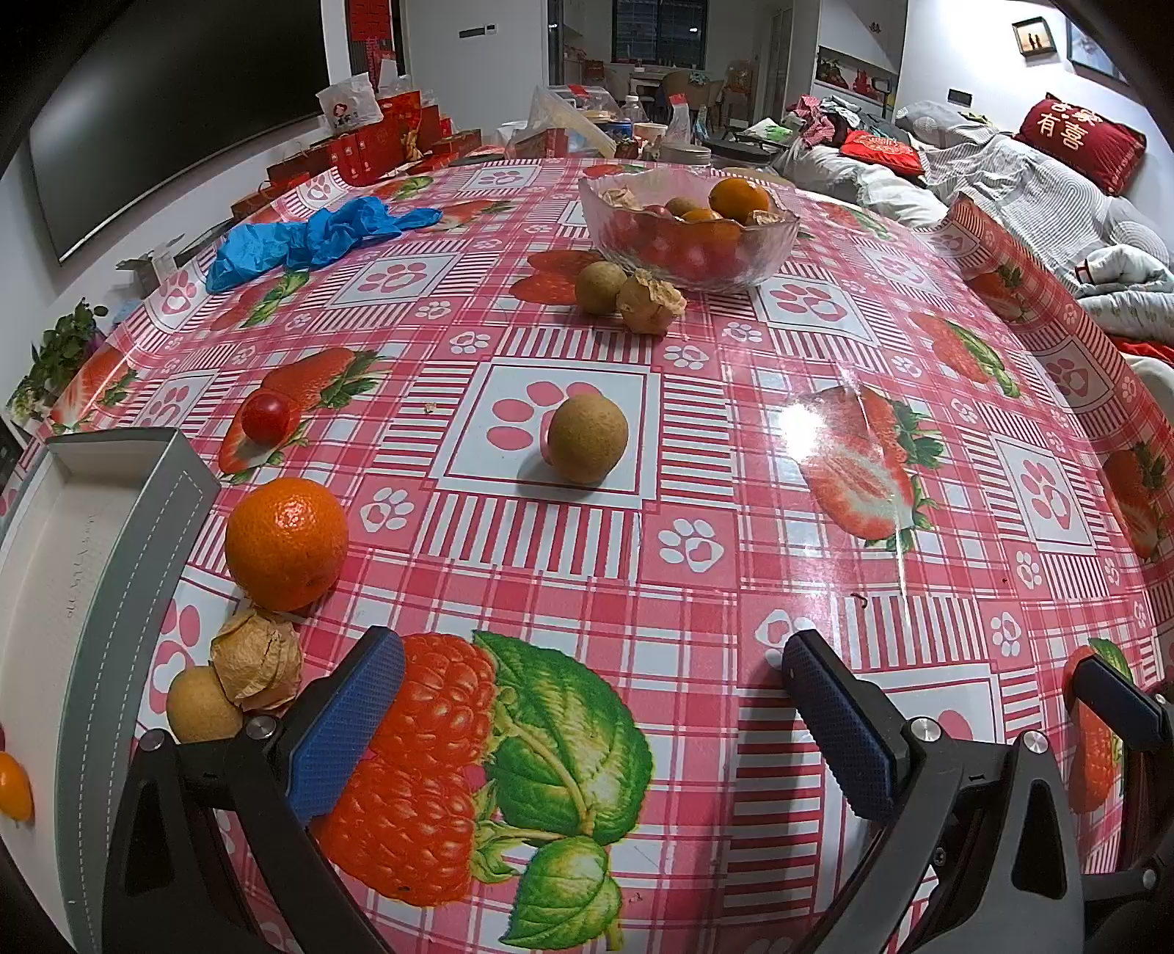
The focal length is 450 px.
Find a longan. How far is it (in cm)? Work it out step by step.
Pixel: (587, 439)
Endpoints: (554, 470), (618, 406)
Size in the image = sqrt((618 - 554)^2 + (470 - 406)^2) = 91 px
Real size ≈ 2.7 cm
Distance from the camera = focal length * real size / size in the image = 450 * 2.7 / 91 = 13.4 cm
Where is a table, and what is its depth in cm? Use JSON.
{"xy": [734, 514], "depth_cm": 13.9}
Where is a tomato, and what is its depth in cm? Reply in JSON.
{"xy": [266, 417], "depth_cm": 15.0}
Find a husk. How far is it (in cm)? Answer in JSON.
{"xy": [257, 661], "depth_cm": 8.7}
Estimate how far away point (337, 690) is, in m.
0.08
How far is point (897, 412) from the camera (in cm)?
17.1
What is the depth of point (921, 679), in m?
0.10
